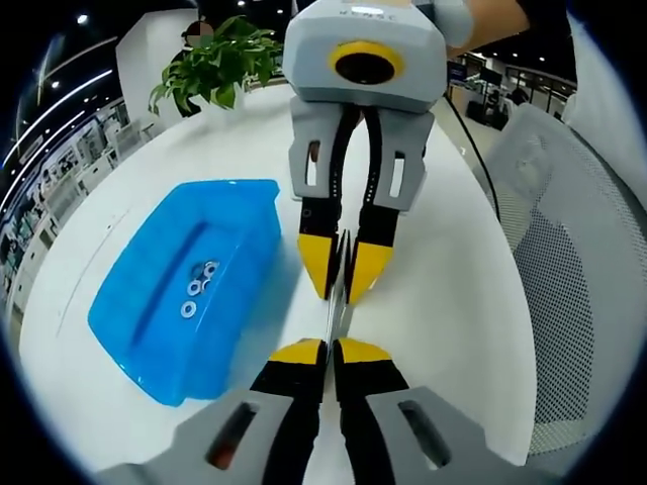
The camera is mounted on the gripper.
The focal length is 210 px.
Query: If you measured straight from the tweezers at (336, 313) to the spot at pixel (481, 304) with a ruler, what would you get?
Result: 11.5 cm
Query: I want to know how far the tweezers at (336, 313) is from the camera.
Result: 13.5 cm
Query: Please tell me the depth of the spot at pixel (481, 304) as seen from the camera.
Result: 13.1 cm
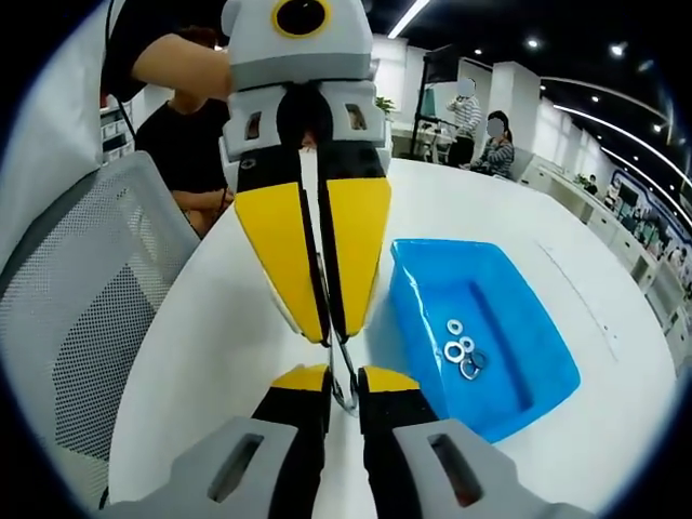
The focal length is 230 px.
Query: If you measured straight from the blue container at (519, 358) to the spot at pixel (372, 347) with a ruler, what would you get?
Result: 13.6 cm
Query: I want to know how far the blue container at (519, 358) is from the camera.
Result: 14.7 cm
Query: Please tell me the depth of the spot at pixel (230, 382) as seen from the camera.
Result: 13.3 cm
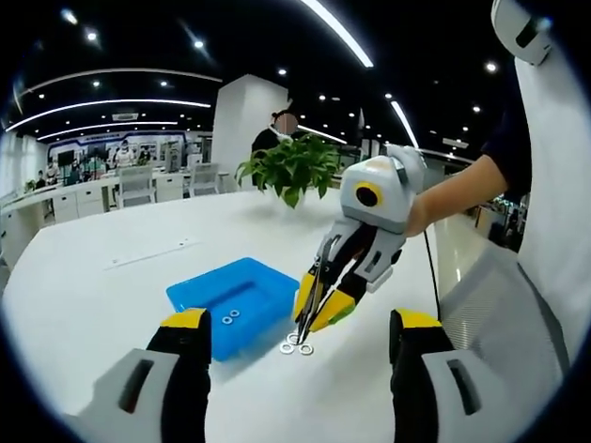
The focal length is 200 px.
Query: If you measured straight from the spot at pixel (189, 192) to the tweezers at (311, 296) with a ruler, what would you get?
Result: 303.1 cm
Query: I want to know how far the tweezers at (311, 296) is from the camera.
Result: 17.7 cm
Query: Please tell me the depth of the spot at pixel (411, 302) as seen from the camera.
Result: 31.6 cm
